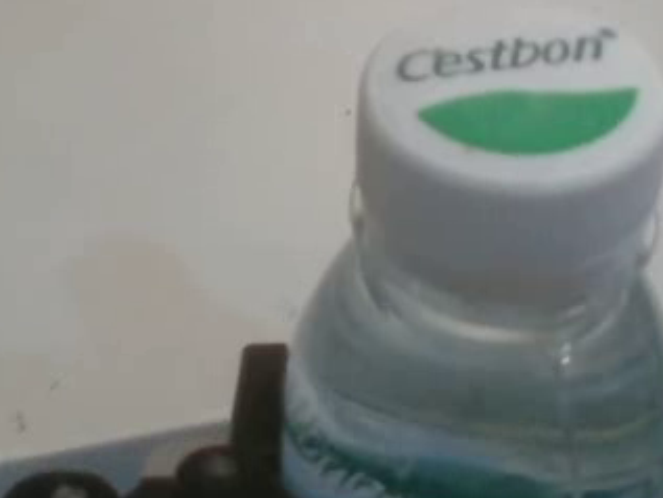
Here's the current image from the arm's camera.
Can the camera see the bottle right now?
yep
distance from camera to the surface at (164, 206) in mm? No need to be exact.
379 millimeters
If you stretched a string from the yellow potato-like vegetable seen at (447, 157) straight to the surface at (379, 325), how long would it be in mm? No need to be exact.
not in frame
